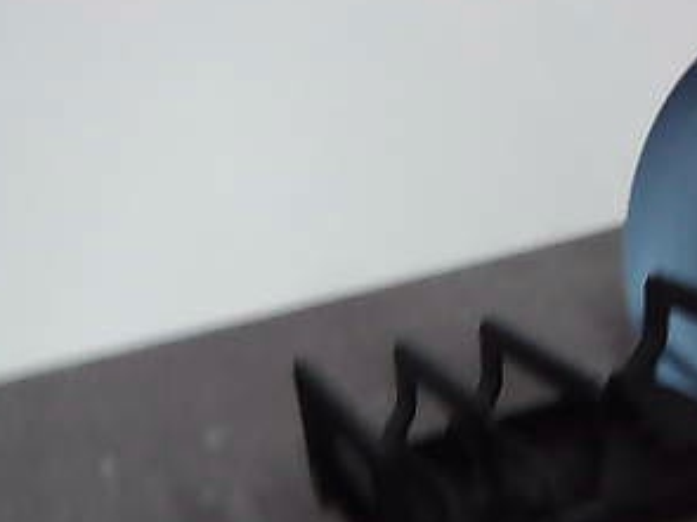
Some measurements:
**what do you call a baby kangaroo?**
A joey

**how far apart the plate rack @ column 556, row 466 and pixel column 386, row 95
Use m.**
0.390 m

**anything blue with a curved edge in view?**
Yes, at the right edge

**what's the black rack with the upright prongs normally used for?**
Holding plates or dishes upright

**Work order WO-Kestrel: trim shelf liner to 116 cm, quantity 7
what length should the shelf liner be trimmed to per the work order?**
The shelf liner should be trimmed to 116 cm.

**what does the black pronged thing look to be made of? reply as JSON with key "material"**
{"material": "plastic or coated metal"}

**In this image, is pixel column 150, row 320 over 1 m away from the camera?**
no

